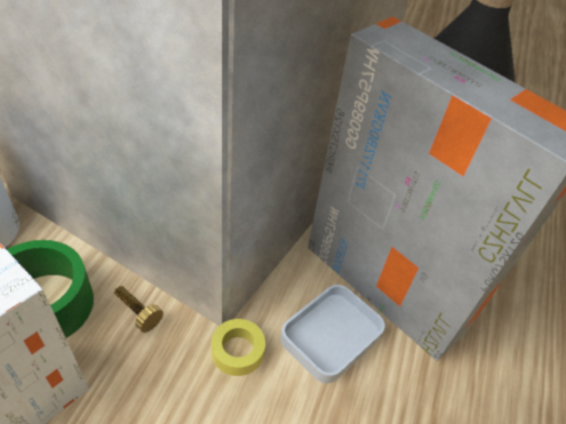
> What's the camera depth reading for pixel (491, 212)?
39.2 centimetres
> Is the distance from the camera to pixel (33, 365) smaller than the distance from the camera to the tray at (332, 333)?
Yes
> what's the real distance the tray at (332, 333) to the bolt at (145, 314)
19.0 centimetres
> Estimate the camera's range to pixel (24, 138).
51.1 centimetres
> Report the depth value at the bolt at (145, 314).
50.2 centimetres
